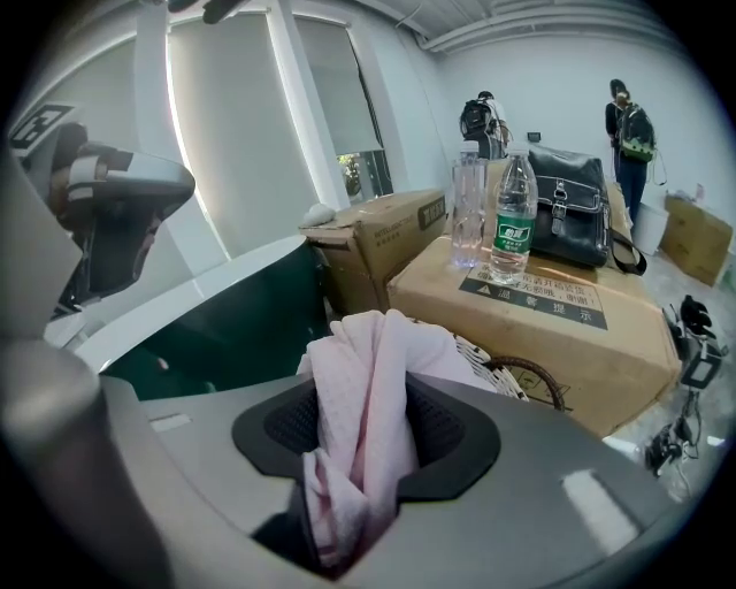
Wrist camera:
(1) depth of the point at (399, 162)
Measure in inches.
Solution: approx. 56.1 inches
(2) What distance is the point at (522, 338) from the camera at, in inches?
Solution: approx. 7.5 inches
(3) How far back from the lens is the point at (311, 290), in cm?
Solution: approx. 65.6 centimeters
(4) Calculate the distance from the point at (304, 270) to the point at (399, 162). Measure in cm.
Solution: approx. 149.2 centimeters
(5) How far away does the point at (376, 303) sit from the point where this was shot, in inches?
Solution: approx. 26.5 inches
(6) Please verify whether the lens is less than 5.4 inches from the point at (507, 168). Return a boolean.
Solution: false
